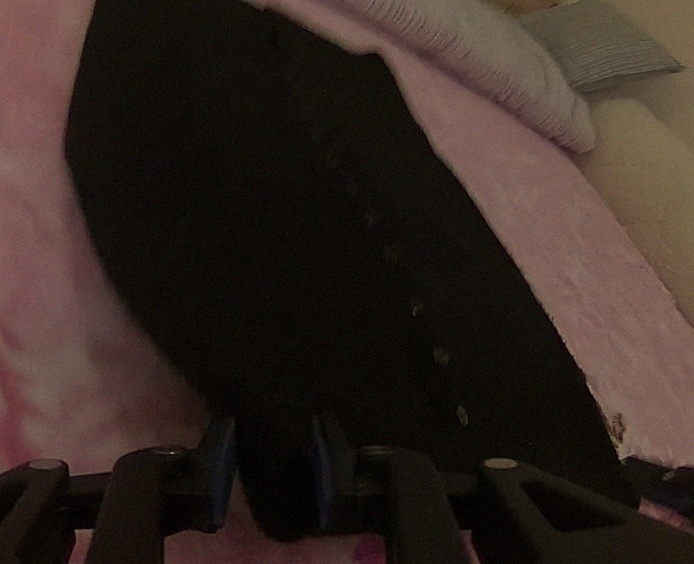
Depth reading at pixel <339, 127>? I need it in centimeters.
49.4 centimeters.
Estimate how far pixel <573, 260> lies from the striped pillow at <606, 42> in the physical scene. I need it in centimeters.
90.9 centimeters.
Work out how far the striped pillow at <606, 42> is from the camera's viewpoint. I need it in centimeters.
131.3 centimeters.
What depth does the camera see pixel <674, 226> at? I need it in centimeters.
115.4 centimeters.
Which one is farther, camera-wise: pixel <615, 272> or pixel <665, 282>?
Pixel <665, 282>.
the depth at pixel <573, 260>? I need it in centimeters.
76.3 centimeters.
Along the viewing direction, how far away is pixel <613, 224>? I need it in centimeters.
113.9 centimeters.
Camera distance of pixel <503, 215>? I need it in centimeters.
68.4 centimeters.
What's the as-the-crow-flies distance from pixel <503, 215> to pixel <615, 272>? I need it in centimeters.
34.0 centimeters.
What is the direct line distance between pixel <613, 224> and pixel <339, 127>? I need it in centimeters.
87.8 centimeters.
